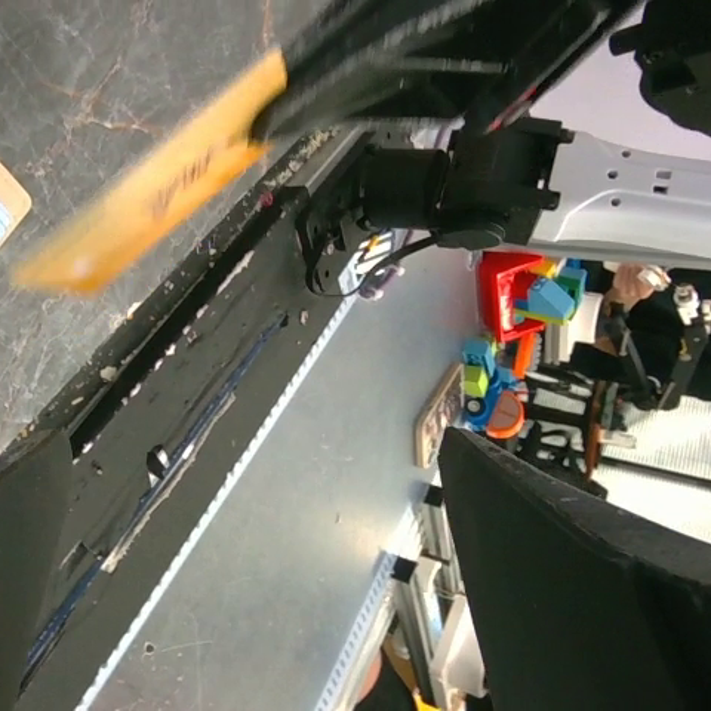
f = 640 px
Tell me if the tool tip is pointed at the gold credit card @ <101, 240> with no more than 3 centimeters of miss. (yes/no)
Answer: no
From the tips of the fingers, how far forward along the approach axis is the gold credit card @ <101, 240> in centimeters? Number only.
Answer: 5.1
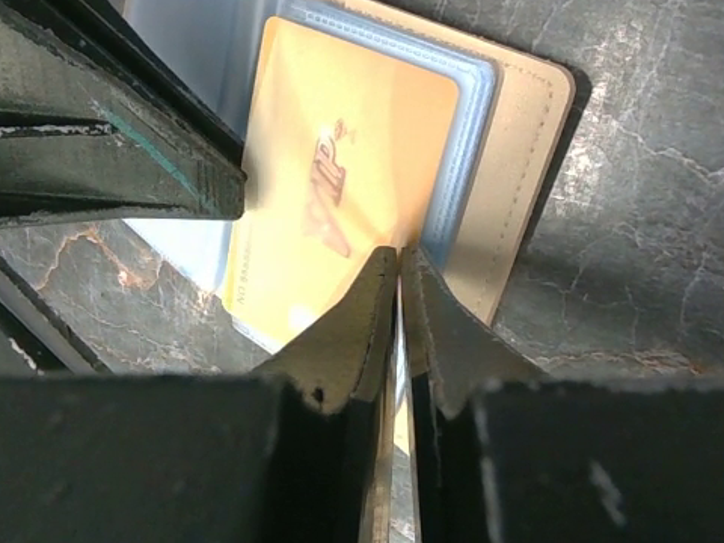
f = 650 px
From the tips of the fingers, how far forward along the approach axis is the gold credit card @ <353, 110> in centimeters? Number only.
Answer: 3.0
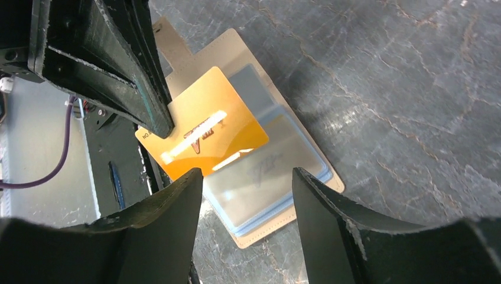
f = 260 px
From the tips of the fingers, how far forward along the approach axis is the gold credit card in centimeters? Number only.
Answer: 2.5
